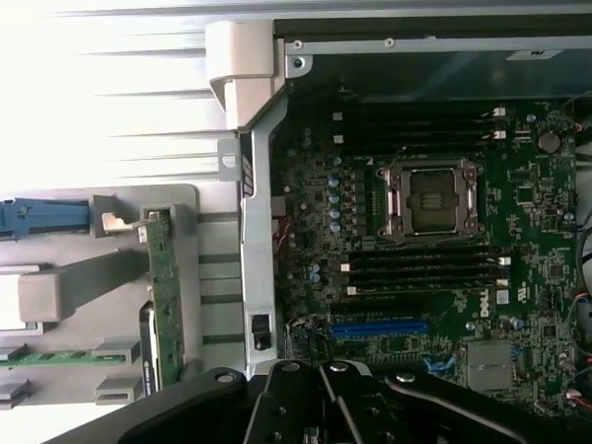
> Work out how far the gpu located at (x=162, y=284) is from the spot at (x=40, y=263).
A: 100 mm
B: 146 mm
B
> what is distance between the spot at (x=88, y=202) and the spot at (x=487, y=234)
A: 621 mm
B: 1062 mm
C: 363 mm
C
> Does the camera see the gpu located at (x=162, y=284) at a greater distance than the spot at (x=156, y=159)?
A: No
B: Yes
A
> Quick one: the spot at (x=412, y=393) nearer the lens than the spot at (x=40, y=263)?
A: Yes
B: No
A
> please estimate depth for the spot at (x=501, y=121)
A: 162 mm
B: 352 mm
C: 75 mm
B
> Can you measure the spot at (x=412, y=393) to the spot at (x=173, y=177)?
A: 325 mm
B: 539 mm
A
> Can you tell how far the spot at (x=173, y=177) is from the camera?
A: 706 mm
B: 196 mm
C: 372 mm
C
